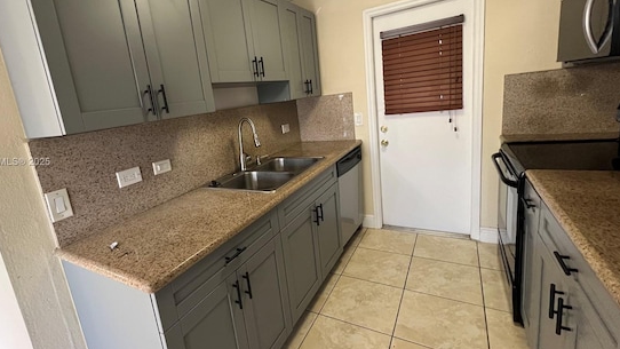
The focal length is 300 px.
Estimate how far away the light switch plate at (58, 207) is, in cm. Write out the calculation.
Opposite edges: (54, 190), (62, 220)
Real size ≈ 13.2 cm
Size in pixels = √((62 − 54)² + (220 − 190)²) = 31 px
Depth = focal length × real size / size in pixels = 300 × 13.2 / 31 = 127.7 cm
